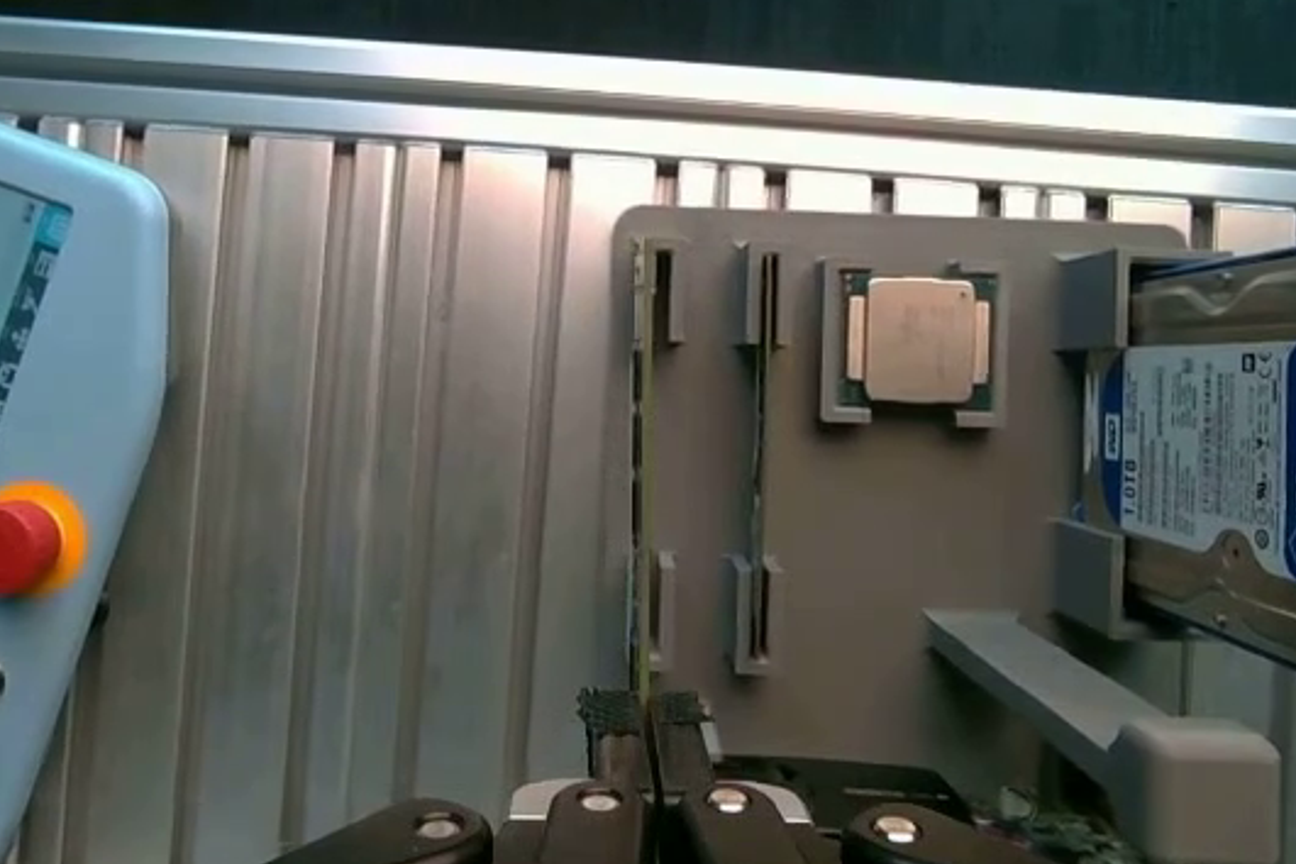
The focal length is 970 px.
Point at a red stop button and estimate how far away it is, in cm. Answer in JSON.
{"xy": [6, 543], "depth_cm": 29.3}
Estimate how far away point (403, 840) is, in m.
0.098
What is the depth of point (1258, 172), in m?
0.356
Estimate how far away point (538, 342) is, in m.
0.354
